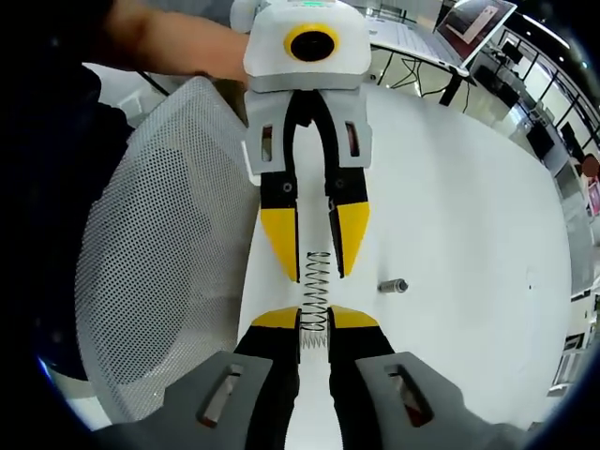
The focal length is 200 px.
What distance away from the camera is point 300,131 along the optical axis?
32.4 centimetres

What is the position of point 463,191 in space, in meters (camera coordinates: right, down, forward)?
(0.295, -0.058, 0.289)

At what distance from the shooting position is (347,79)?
0.100 m

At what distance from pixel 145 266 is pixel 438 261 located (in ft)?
1.220

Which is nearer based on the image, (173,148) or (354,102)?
(354,102)

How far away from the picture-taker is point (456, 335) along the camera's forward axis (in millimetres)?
199

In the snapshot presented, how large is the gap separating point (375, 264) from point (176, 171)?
26.3 centimetres

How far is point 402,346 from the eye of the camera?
0.200 metres

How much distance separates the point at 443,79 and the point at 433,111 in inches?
81.08

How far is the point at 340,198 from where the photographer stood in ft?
0.380

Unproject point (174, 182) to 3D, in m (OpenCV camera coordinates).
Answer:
(-0.145, -0.043, 0.179)

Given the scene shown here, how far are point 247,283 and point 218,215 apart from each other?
0.098 m

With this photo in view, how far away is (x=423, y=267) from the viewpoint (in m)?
0.239

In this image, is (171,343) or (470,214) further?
(470,214)

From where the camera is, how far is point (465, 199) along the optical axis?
0.930 feet

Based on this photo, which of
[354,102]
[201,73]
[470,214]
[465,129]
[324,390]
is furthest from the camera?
[465,129]

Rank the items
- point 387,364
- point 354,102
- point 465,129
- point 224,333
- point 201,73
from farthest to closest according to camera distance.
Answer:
point 465,129 → point 224,333 → point 201,73 → point 354,102 → point 387,364

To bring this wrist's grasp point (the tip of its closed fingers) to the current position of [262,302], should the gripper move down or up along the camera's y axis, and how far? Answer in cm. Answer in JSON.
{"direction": "down", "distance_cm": 3.6}

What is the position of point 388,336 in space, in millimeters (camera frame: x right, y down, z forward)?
(102, 144, 207)

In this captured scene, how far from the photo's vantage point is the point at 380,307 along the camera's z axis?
0.727ft

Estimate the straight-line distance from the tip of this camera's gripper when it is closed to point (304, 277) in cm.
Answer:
11.1

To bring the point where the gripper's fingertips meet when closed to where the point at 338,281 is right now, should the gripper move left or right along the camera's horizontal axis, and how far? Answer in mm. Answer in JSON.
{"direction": "right", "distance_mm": 34}

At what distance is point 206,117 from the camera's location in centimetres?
19.0

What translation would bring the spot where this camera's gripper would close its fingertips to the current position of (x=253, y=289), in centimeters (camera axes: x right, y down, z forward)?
(-7.1, 2.1, 10.4)

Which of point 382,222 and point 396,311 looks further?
point 382,222

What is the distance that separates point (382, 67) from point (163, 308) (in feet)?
8.569

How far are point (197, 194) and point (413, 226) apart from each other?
295mm
